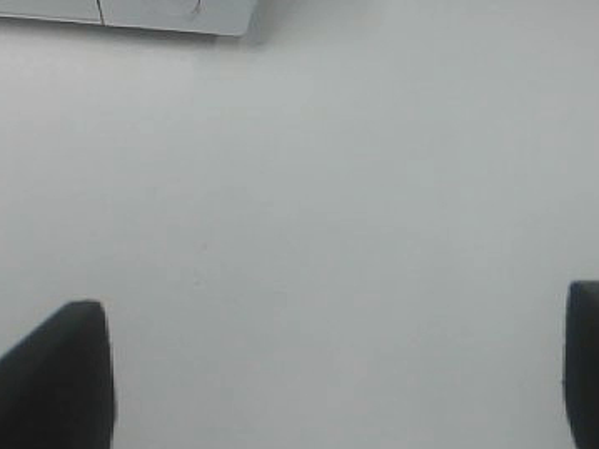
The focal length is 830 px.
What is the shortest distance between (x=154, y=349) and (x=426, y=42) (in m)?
0.267

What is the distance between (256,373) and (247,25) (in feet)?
0.733

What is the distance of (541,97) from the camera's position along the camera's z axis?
505mm

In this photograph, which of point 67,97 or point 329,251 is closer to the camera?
point 329,251

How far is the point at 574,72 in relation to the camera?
519 mm

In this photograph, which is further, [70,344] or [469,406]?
[469,406]

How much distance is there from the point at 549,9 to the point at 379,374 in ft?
0.992

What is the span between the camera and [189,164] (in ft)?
1.550

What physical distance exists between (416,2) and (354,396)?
29.2cm

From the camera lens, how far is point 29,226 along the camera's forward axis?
447 millimetres

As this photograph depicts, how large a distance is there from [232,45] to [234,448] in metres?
0.264

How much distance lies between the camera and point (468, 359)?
40.0 centimetres

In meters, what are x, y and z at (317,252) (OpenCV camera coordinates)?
(0.010, 0.014, 0.436)

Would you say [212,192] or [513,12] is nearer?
[212,192]

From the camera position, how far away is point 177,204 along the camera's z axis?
0.455m

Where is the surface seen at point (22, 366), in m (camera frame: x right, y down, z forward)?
(-0.031, 0.016, 0.099)

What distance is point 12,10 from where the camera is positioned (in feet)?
1.706

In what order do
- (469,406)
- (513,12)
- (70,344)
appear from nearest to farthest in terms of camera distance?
1. (70,344)
2. (469,406)
3. (513,12)

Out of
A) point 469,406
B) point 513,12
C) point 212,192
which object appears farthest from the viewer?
point 513,12

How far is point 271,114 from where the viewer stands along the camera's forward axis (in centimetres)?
49.6

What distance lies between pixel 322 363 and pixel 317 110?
16.5 cm

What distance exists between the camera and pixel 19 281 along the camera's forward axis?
427 millimetres

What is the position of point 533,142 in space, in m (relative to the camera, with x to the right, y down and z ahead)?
(0.137, -0.048, 0.483)
